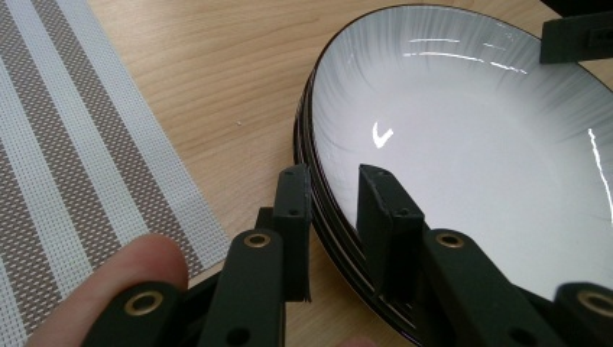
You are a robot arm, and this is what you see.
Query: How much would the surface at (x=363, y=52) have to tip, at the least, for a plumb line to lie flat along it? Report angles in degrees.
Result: 38
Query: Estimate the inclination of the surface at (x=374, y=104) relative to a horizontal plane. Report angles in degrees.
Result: 24
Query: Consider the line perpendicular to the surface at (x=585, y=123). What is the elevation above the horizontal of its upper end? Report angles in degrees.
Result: 35
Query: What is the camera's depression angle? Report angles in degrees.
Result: 55
